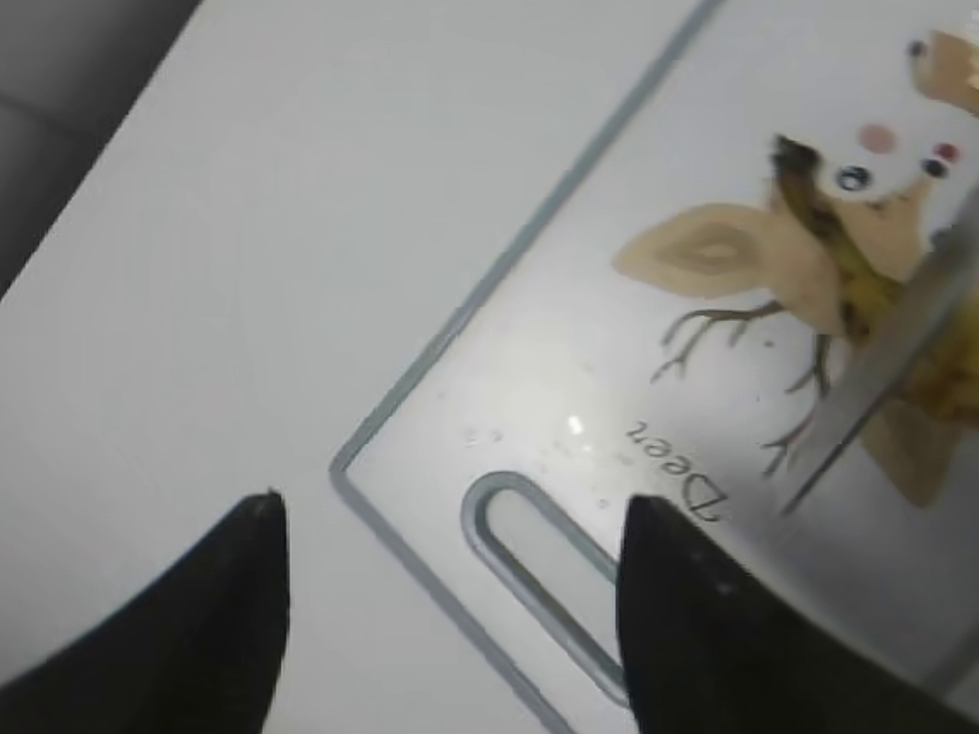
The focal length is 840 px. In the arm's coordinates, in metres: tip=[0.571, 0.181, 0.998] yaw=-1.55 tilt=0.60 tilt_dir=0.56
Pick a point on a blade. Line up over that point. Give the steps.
Blade: at (942, 280)
Where the gripper would land: (633, 502)
Gap right in the image: about 0.110 m
Gap up in the image: about 0.082 m
Image right, in the arm's axes = (cos(yaw), sin(yaw)) = (cos(-1.55), sin(-1.55)) = (0.021, -1.000)
Image up, in the arm's axes = (-sin(yaw), cos(yaw)) = (1.000, 0.021)
Move = gap right * image right + gap up * image up = 0.110 * (0.021, -1.000) + 0.082 * (1.000, 0.021) = (0.084, -0.108) m
New position = tip + move = (0.571, 0.181) + (0.084, -0.108) = (0.655, 0.073) m
Length of the move = sqrt(0.084^2 + (-0.108)^2) = 0.137 m
Lined up before moving (within 0.02 m)? 0.137 >= 0.02, so no
